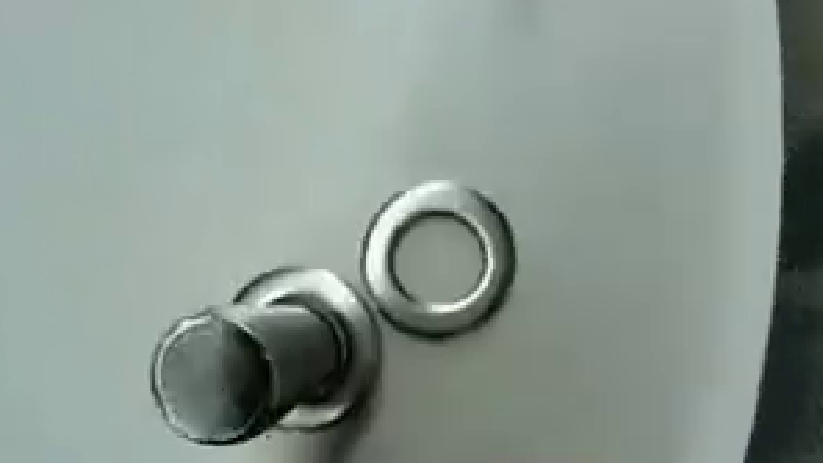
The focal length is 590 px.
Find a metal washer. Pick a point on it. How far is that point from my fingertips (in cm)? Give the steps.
Where the fingertips would meet: at (376, 450), depth ~ 12.4 cm
Metal washer: at (455, 201), depth ~ 14.6 cm
Ahead = object depth - fingertip depth = 14.6 - 12.4 = 2.2 cm
Right of the fingertips ~ 1.9 cm
Down from the fingertips ~ -5.6 cm
Total distance = sqrt(ahead**2 + right**2 + down**2) = sqrt(2.2**2 + 1.9**2 + (-5.6)**2) = 6.3 cm
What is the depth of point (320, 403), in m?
0.135
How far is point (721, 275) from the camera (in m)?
0.142
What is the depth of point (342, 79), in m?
0.154
